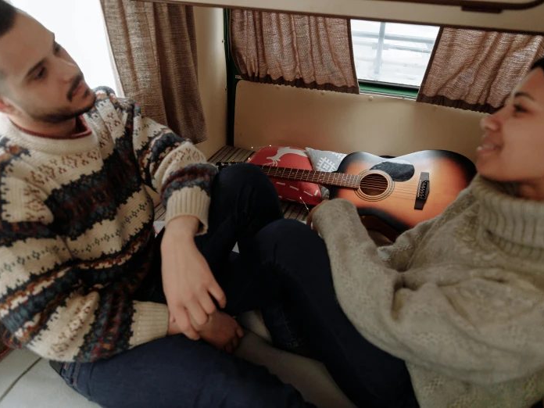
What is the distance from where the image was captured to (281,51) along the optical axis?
6.10 feet

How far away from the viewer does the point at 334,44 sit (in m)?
1.75

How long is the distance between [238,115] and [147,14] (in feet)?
2.87

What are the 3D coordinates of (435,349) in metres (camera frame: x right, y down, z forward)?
(0.27, 0.24, 0.61)

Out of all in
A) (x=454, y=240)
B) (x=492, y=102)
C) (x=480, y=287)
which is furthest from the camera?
(x=492, y=102)

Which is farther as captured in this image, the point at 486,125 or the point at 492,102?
the point at 492,102

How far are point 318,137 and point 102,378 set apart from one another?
154 cm

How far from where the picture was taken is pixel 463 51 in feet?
5.16

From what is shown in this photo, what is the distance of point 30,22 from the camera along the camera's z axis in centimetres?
65

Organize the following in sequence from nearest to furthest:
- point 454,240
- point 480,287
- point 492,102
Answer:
point 480,287 < point 454,240 < point 492,102

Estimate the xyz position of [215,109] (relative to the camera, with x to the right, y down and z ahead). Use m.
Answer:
(-0.31, -0.51, 2.02)

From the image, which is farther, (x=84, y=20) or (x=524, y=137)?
(x=84, y=20)

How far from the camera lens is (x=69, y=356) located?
675mm

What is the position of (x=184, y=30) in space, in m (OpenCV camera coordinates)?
(-0.34, -0.68, 1.47)

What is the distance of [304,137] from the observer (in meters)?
2.01

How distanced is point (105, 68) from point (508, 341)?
1394 millimetres

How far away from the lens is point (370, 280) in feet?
2.24

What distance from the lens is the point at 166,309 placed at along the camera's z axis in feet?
2.53

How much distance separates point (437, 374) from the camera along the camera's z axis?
686mm

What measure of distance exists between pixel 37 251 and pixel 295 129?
1551mm

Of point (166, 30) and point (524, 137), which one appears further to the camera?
point (166, 30)

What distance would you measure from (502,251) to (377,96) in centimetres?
131

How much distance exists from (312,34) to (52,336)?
5.32 ft
